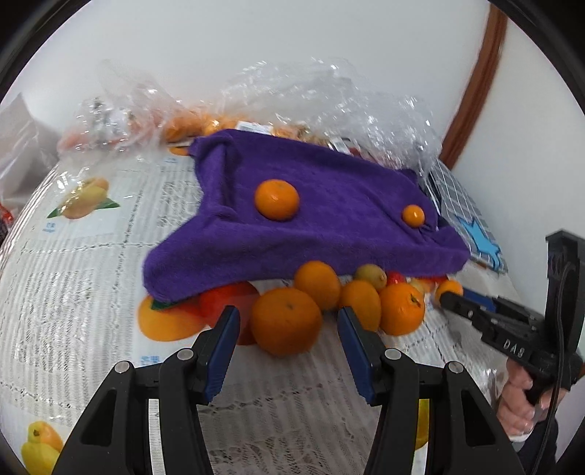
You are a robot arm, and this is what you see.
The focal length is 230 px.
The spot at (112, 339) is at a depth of 95 mm.
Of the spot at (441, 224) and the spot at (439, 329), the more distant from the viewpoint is the spot at (441, 224).
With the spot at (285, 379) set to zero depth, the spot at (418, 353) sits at 36 mm.
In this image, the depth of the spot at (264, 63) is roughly 283 mm.
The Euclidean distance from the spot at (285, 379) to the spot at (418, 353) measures 118 mm.
